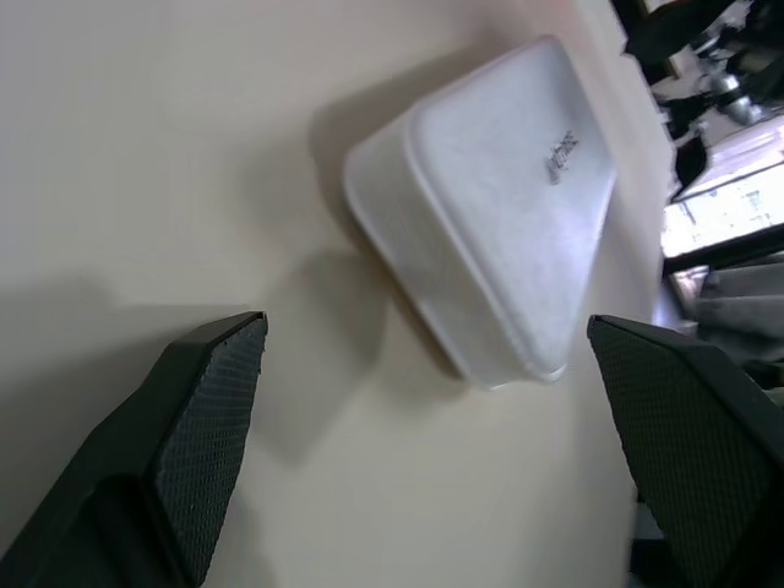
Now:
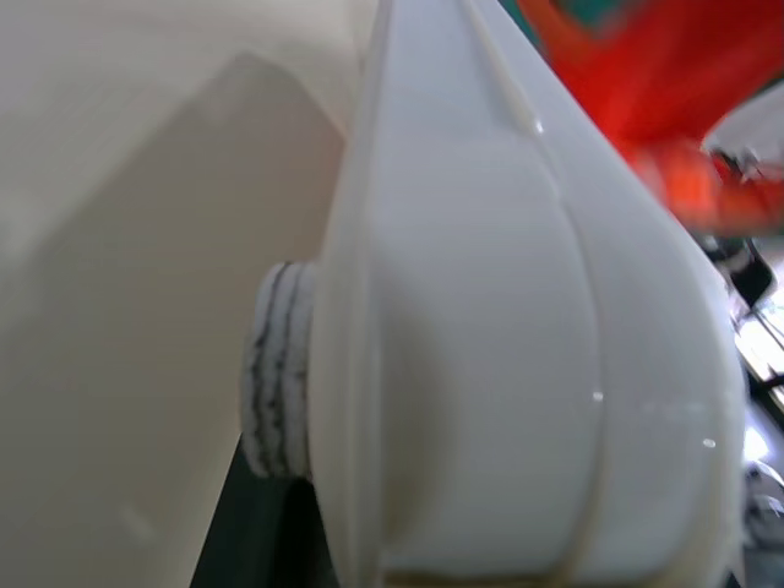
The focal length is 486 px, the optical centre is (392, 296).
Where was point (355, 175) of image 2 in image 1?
moved
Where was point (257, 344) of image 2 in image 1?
moved
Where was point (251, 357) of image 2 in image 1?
moved
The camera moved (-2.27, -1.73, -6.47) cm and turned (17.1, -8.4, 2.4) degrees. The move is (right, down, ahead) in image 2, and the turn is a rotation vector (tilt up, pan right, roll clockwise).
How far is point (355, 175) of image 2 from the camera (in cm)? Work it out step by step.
Match in image 1: it moved, so can't triangulate
Depth: about 7.9 cm
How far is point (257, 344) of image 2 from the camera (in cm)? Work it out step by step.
Match in image 1: it moved, so can't triangulate
Depth: about 6.5 cm
